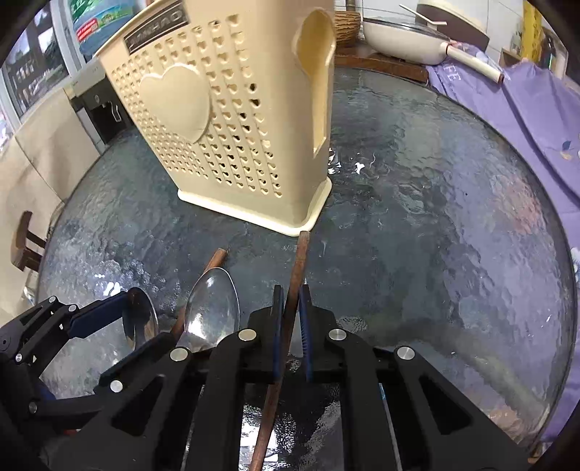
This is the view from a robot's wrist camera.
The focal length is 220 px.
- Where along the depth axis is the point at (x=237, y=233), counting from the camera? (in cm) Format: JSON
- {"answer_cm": 16.2}
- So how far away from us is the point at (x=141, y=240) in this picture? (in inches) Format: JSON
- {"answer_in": 6.7}
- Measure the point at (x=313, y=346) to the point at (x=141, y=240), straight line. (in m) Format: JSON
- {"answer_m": 0.176}
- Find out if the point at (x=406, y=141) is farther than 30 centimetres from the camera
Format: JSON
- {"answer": false}
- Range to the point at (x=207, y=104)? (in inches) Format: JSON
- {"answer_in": 3.3}
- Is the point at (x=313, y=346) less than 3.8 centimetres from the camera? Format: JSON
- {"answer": false}
